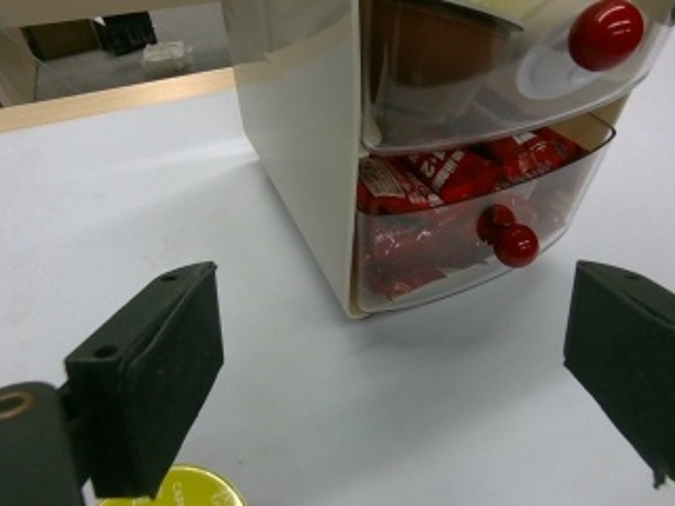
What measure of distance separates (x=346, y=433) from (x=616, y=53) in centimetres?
15.8

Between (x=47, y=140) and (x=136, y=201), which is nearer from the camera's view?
(x=136, y=201)

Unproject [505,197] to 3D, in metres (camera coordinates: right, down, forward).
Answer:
(0.067, -0.022, 0.179)

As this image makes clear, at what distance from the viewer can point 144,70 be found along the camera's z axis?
6.117 feet

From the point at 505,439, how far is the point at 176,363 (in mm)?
151

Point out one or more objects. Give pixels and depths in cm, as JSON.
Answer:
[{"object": "red knob", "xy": [515, 245], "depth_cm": 17.3}]

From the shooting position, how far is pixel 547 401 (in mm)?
192

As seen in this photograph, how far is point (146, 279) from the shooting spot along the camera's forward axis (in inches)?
9.51

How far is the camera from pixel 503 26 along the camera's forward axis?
117 mm

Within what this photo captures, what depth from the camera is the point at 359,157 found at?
0.463 feet

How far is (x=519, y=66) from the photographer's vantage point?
127mm

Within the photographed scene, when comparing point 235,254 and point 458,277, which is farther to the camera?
point 235,254

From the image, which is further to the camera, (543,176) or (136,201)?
(136,201)

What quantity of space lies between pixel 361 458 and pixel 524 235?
10.7cm

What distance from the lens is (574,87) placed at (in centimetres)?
14.2

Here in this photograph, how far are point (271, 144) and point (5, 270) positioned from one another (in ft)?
0.51

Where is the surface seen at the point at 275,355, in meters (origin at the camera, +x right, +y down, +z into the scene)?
(-0.028, 0.047, 0.210)

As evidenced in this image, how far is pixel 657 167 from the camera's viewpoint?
302mm
